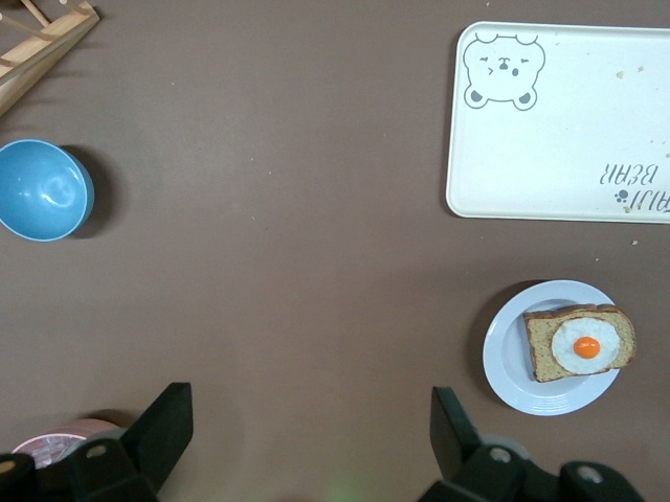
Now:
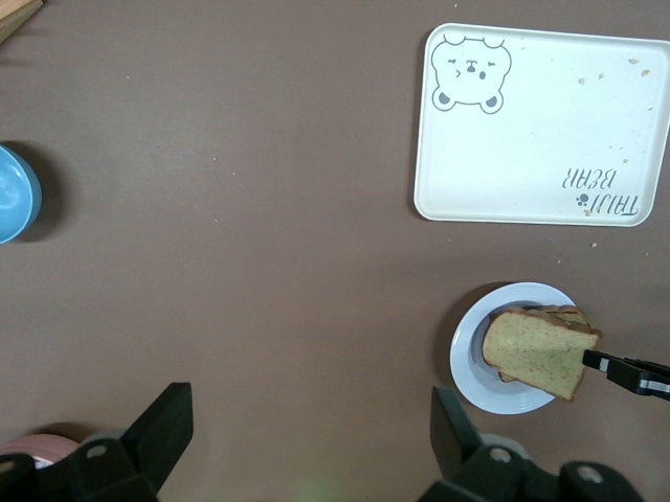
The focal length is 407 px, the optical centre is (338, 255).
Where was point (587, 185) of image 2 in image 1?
[627, 181]
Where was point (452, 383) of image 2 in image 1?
[486, 383]
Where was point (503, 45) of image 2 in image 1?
[536, 41]
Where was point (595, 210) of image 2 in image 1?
[635, 207]
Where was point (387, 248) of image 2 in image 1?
[420, 245]
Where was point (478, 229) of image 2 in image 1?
[512, 226]
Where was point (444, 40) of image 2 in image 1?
[476, 38]
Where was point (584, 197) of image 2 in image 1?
[623, 193]
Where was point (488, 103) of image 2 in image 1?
[521, 99]
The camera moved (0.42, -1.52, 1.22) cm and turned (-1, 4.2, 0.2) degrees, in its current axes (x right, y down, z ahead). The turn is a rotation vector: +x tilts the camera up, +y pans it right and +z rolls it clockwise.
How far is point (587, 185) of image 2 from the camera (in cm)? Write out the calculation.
Same point in image 1: (627, 181)
Lens distortion: small
Without the rotation = (627, 181) rotated by (1, -4.2, -0.2) degrees = (585, 176)
Shift in y = 176 − 185 = -9 px, too small to triangulate
Depth ≈ 61.4 cm
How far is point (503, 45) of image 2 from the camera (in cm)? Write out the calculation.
Same point in image 1: (536, 41)
Lens distortion: small
Without the rotation = (536, 41) rotated by (1, -4.2, -0.2) degrees = (501, 38)
Shift in y = 38 − 45 = -7 px, too small to triangulate
Depth ≈ 56.1 cm
